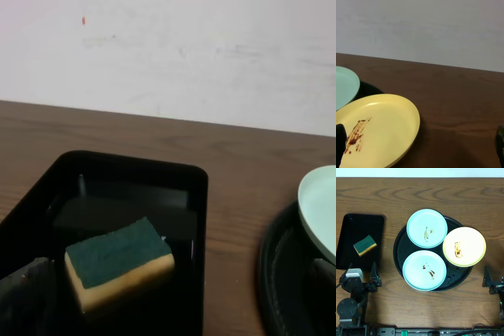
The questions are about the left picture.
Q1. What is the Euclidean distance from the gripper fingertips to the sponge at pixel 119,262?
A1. 7 inches

